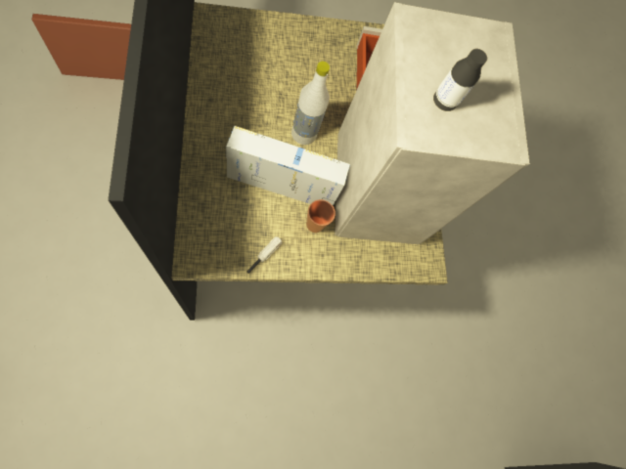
Q: Find the distance between the cup at column 320, row 215 and the camera.
A) 5.86 m B) 1.24 m C) 12.75 m D) 2.70 m
A: B
Q: Which is nearer in depth, the bottle at column 460, row 80 or pixel column 572, row 292?
A) the bottle at column 460, row 80 B) pixel column 572, row 292
A: A
Q: I wonder if pixel column 183, row 294 is further away from the camera than pixel column 316, row 206.
A) No B) Yes
A: B
